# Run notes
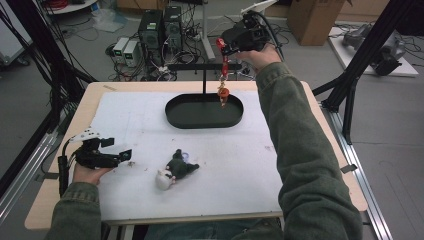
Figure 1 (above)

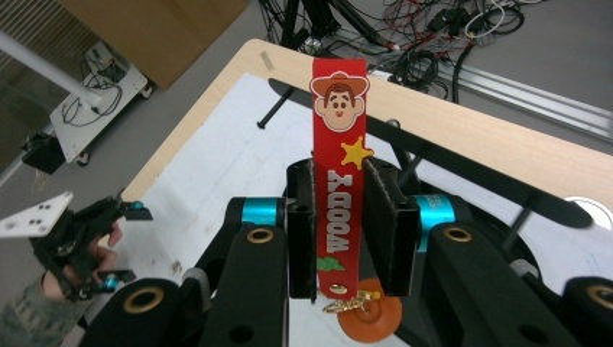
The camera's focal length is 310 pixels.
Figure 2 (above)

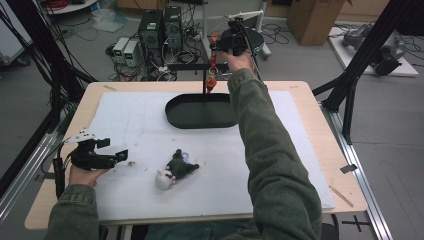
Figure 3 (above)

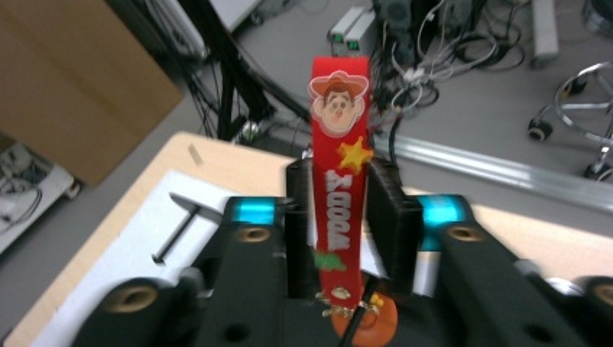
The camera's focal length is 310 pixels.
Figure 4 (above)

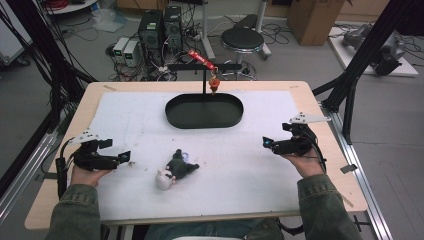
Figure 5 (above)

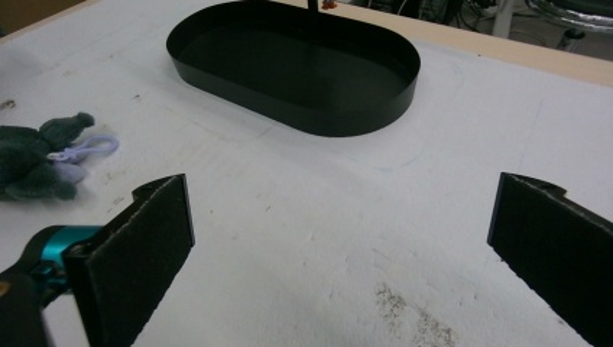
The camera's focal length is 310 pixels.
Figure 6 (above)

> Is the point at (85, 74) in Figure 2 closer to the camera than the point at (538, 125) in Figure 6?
No.
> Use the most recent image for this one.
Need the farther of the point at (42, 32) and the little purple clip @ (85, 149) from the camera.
The point at (42, 32).
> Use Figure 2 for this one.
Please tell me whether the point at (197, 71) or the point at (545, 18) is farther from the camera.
The point at (197, 71).
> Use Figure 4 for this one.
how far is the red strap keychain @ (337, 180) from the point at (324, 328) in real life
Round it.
About 25 cm.
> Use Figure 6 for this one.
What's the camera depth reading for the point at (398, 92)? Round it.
About 30 cm.
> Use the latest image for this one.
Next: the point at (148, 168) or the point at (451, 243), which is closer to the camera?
The point at (451, 243).
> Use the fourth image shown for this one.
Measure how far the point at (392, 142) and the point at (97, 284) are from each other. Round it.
About 99 cm.
